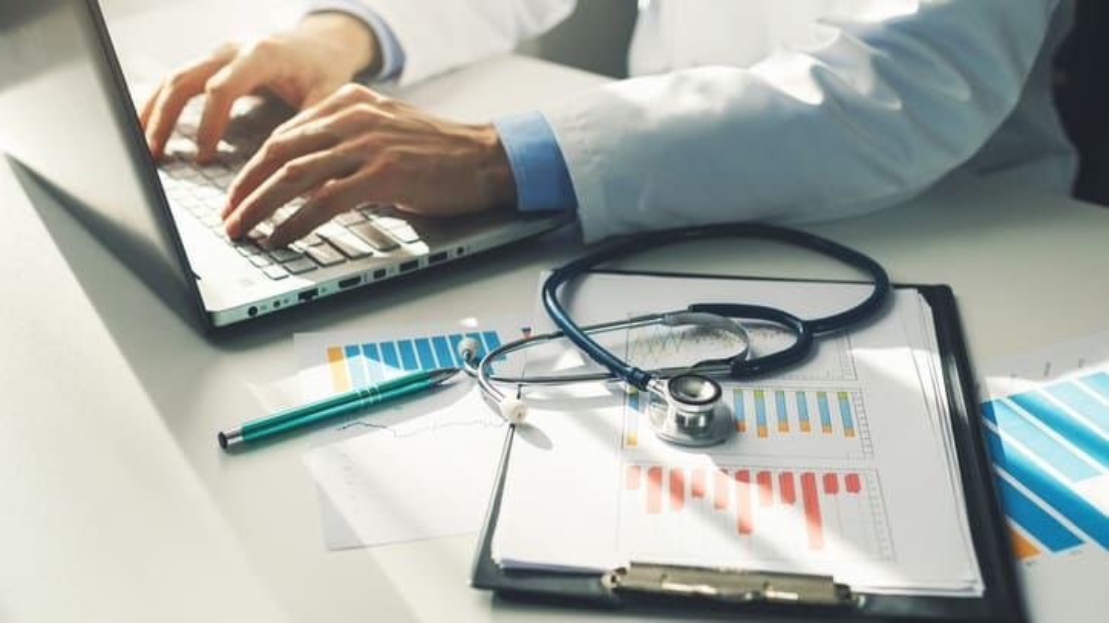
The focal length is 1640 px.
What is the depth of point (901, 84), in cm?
101.8
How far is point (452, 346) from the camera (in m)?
0.904
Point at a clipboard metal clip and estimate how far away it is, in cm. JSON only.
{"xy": [731, 587], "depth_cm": 72.0}
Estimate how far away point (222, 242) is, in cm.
96.8
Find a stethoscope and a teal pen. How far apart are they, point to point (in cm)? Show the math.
Stethoscope: at (693, 383), depth ≈ 82.2 cm
Teal pen: at (334, 407), depth ≈ 83.9 cm
Gap in the image plane ≈ 18.2 cm
Depth gap = 83.9 − 82.2 = 1.7 cm
Distance = √(gap in the image plane² + depth gap²) = √(18.2² + 1.7²) = 18.3 cm
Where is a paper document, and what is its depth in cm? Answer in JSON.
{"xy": [777, 467], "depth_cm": 79.0}
